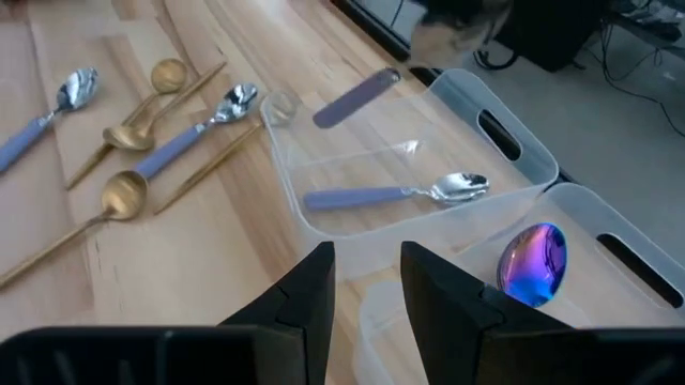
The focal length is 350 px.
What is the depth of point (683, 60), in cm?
220.2
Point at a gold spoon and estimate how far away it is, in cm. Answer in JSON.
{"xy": [124, 193], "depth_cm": 26.6}
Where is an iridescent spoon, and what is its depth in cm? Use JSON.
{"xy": [531, 267], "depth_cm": 24.4}
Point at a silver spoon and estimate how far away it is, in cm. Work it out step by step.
Pixel: (460, 187)
Edges: (306, 208), (489, 184)
Size in pixels = √((489 − 306)² + (208 − 184)²) = 185 px
Real size ≈ 16.3 cm
Depth = focal length × real size / size in pixels = 350 × 16.3 / 185 = 30.8 cm
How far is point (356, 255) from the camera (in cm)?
26.5
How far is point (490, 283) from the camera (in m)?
0.272
